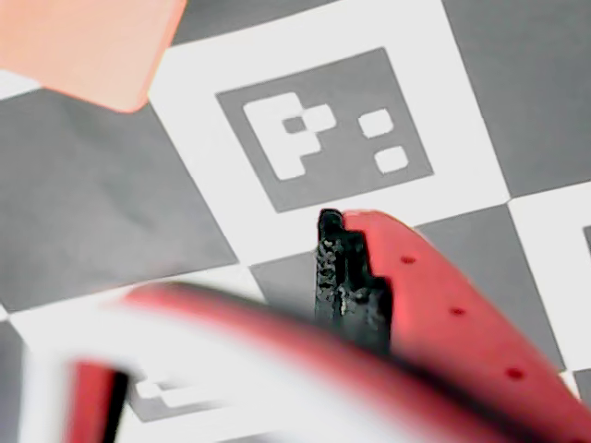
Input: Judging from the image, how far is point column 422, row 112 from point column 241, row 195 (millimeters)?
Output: About 73 millimeters apart.
